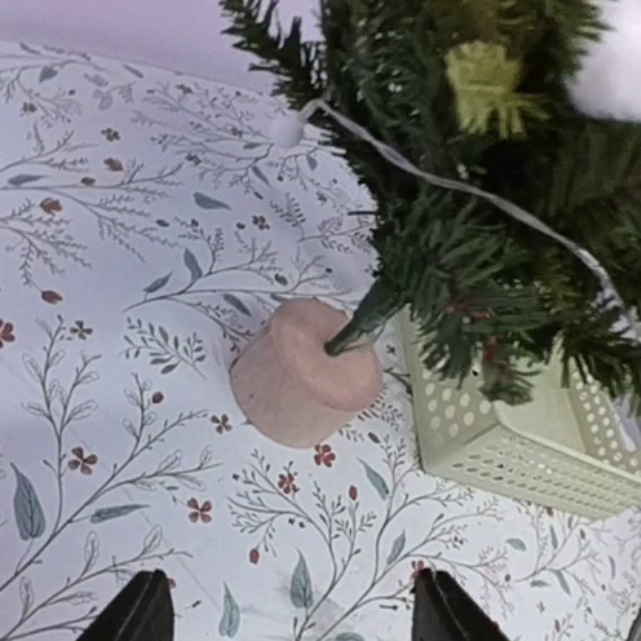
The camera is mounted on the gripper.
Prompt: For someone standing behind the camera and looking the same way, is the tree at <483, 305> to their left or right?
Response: Right

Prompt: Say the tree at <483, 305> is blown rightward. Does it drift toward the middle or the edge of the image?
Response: The edge

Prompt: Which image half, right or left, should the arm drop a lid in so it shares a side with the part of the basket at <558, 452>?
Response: Right

